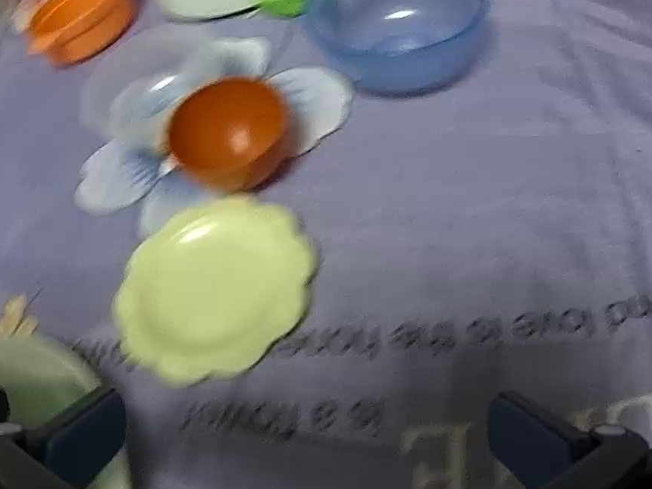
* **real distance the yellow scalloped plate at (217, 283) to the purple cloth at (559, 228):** 0.157 metres
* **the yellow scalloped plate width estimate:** 0.100 metres
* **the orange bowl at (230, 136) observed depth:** 0.293 metres
